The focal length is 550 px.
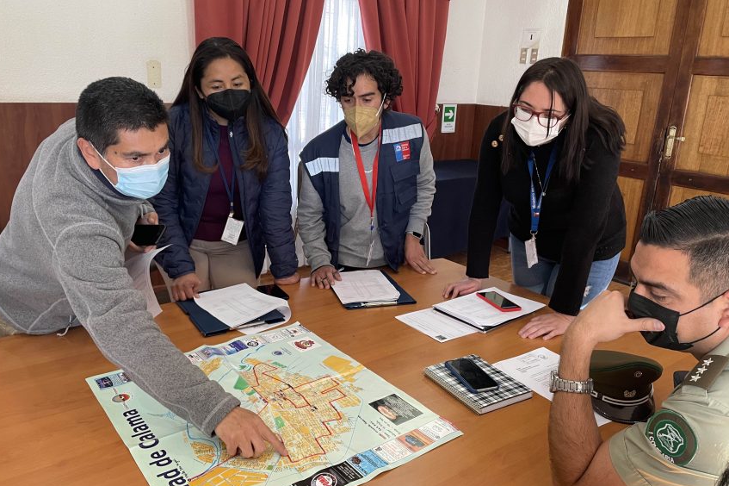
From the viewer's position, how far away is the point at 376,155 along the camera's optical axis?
2322mm

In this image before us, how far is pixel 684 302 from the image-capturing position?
102 cm

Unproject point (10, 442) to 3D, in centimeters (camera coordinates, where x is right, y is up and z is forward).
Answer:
(-71, -40, 109)

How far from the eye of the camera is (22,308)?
4.91 ft

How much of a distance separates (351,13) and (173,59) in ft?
4.70

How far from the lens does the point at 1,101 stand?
2.89 meters

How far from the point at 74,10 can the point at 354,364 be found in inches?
107

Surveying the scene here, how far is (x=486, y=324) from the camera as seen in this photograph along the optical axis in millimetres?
1704

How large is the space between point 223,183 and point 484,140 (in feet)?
3.33

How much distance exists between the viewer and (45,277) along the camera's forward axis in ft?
4.59

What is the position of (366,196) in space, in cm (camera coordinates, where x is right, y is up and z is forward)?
(1, 19, 229)

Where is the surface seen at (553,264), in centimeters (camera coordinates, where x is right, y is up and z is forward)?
(72, -8, 207)

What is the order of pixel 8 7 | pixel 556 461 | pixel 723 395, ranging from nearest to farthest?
pixel 723 395
pixel 556 461
pixel 8 7

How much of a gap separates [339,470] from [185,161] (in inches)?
56.1

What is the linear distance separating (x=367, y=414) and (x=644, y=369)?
2.13 ft

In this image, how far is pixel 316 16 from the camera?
3768 millimetres

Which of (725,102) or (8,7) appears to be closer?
(8,7)

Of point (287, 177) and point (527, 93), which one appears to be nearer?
point (527, 93)

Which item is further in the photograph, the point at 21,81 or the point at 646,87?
the point at 646,87

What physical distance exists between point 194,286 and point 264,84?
210cm

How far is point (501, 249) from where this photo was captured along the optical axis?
528 cm

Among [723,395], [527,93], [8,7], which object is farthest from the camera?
[8,7]

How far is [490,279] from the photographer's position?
2.14 metres
